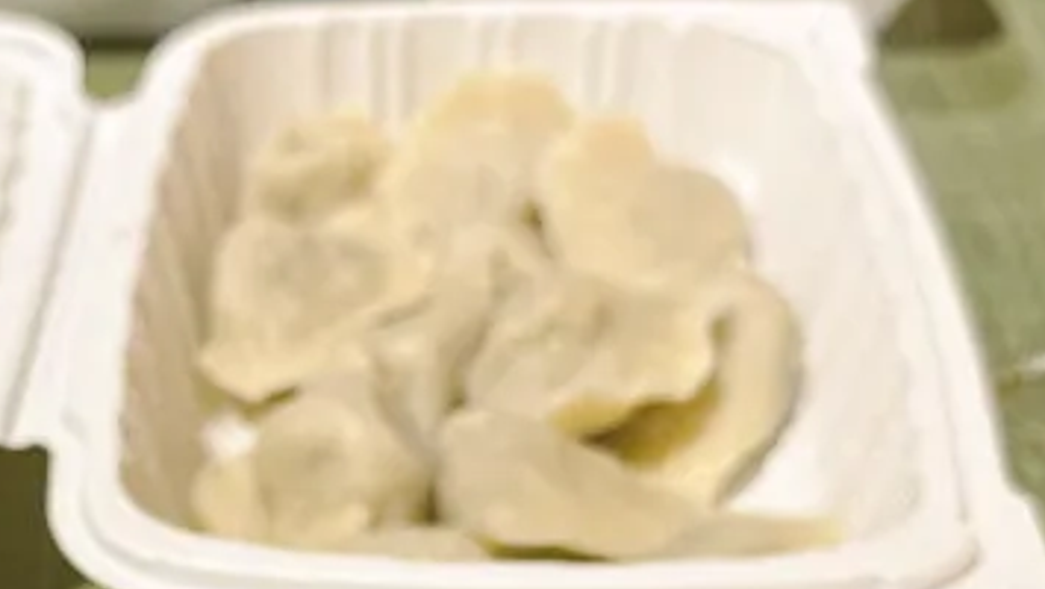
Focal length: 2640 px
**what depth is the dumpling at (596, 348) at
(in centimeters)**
57.8 cm

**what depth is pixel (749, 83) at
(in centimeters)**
64.3 cm

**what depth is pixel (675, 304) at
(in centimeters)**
58.9 cm

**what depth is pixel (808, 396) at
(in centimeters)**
59.2 cm

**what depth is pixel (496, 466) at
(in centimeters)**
53.2 cm

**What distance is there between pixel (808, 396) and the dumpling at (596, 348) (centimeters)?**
5.2 cm

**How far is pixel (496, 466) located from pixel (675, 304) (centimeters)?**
8.3 cm

